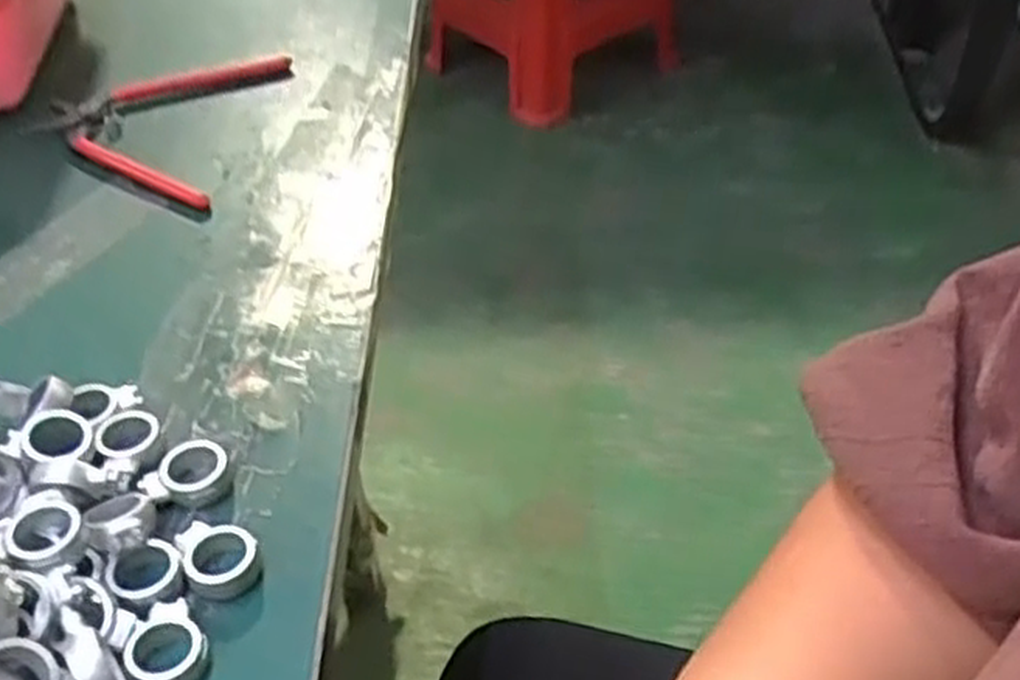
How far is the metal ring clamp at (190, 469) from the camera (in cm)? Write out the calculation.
Edges: (138, 483), (230, 483)
True size parallel to the image plane ≈ 3.4 cm
Apparent size = 230 - 138 = 92 px
Focal length ≈ 1050 px
Depth = focal length * true size / apparent size = 1050 * 3.4 / 92 = 38.8 cm
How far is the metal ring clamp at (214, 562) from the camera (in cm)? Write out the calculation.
Edges: (180, 561), (262, 561)
True size parallel to the image plane ≈ 2.9 cm
Apparent size = 262 - 180 = 82 px
Depth = focal length * true size / apparent size = 1050 * 2.9 / 82 = 37.1 cm
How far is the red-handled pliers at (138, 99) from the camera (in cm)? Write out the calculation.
Edges: (281, 52), (186, 213)
True size parallel to the image plane ≈ 10.2 cm
Apparent size = sqrt((281 - 186)^2 + (213 - 52)^2) = 187 px
Depth = focal length * true size / apparent size = 1050 * 10.2 / 187 = 57.3 cm
